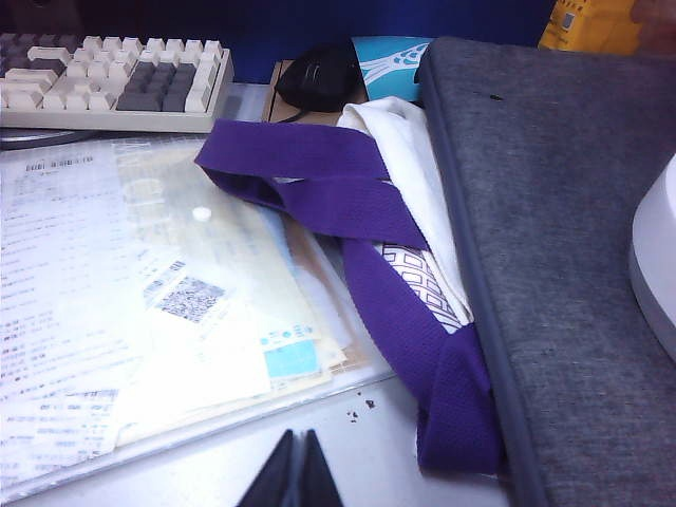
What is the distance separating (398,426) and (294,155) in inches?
6.29

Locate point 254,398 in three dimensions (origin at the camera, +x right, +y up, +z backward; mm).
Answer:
(-43, -70, -229)

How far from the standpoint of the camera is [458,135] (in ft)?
0.969

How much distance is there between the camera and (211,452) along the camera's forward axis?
0.702 ft

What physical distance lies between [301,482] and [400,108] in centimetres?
26.7

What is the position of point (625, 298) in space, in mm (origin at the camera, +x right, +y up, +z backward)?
(133, -22, -227)

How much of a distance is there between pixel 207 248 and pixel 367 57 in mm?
285

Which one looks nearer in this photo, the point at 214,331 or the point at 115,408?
the point at 115,408

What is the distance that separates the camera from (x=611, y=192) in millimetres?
279

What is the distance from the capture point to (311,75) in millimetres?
456

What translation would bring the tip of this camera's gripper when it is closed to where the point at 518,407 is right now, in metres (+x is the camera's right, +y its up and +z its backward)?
(0.076, -0.023, -0.092)

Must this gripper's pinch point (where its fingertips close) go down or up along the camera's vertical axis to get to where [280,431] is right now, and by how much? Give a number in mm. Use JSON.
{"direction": "down", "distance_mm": 47}

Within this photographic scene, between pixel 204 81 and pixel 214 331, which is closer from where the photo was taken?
pixel 214 331

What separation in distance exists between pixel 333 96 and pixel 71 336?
0.303 metres

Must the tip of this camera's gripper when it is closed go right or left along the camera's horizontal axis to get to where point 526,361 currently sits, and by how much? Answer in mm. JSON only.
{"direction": "right", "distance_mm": 83}

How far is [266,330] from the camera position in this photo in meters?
0.259

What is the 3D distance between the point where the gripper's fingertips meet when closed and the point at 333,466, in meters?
0.132

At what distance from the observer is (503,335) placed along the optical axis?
206 mm

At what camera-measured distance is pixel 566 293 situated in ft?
0.737

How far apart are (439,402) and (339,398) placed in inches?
2.06

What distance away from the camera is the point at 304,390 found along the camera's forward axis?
0.779 feet

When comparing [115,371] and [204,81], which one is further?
[204,81]

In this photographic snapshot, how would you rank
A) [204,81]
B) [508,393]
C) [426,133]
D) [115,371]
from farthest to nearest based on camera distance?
[204,81]
[426,133]
[115,371]
[508,393]

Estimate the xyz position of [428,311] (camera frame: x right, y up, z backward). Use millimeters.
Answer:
(40, -28, -229)

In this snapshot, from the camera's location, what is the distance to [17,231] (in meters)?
0.314

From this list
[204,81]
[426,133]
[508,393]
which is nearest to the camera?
[508,393]

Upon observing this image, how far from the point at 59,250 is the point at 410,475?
24.4 centimetres
